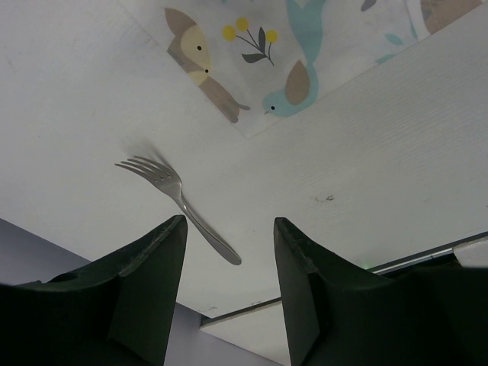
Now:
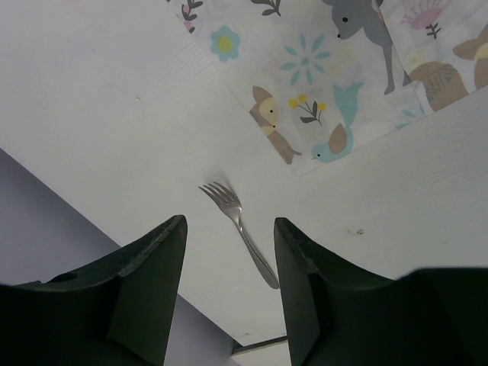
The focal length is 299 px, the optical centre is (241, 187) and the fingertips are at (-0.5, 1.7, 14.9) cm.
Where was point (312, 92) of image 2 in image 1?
[255, 14]
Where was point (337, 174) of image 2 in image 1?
[299, 131]
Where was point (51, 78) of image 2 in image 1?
out of view
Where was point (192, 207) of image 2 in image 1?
[118, 187]
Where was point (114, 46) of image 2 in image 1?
out of view
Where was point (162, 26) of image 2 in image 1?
out of view
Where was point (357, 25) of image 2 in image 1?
out of view
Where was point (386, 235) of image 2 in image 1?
[359, 199]
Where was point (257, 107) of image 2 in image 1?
[177, 42]
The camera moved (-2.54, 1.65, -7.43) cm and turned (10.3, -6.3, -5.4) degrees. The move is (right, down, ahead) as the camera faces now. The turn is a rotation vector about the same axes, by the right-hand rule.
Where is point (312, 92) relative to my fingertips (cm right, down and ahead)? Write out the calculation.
Same point in image 1: (255, 14)
Lens distortion: small
With the camera's turn undone = (255, 14) rotated by (-10.3, 6.3, 5.4) degrees = (299, 81)
Parallax in x = 299 − 312 = -13 px
Pixels from centre = 299 − 241 = 58 px
Depth = (focal length × move right − pixels from centre × move ahead) ÷ parallax = (299 × (-2.54) − 58 × (-7.43)) ÷ (-13) = (-759.46 − (-430.94)) ÷ (-13) = -328.52 ÷ (-13) = 25.3 cm
Right of the camera = (x − centre x) × depth ÷ focal length = (312 − 241) × 25.3 ÷ 299 = 6.0 cm
Down from the camera = (y − centre y) × depth ÷ focal length = (92 − 187) × 25.3 ÷ 299 = -8.0 cm
From the fingertips = (right, down, depth) − fingertips = (6.0, -8.0, 25.3) − (-0.5, 1.7, 14.9) = (6.5, -9.7, 10.4) cm
Is that point where the fingertips would close? no
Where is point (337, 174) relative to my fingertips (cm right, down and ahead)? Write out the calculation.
Same point in image 1: (299, 131)
Lens distortion: small
With the camera's turn undone = (299, 131) rotated by (-10.3, 6.3, 5.4) degrees = (335, 192)
Parallax in y = 192 − 174 = 18 px
Pixels from centre = 192 − 187 = 5 px
Depth = (focal length × move down − pixels from centre × move ahead) ÷ parallax = (299 × 1.65 − 5 × (-7.43)) ÷ 18 = (493.35 − (-37.15)) ÷ 18 = 530.5 ÷ 18 = 29.5 cm
Right of the camera = (x − centre x) × depth ÷ focal length = (337 − 241) × 29.5 ÷ 299 = 9.5 cm
Down from the camera = (y − centre y) × depth ÷ focal length = (174 − 187) × 29.5 ÷ 299 = -1.3 cm
From the fingertips = (right, down, depth) − fingertips = (9.5, -1.3, 29.5) − (-0.5, 1.7, 14.9) = (10.0, -3.0, 14.6) cm
Is that point where the fingertips would close? no
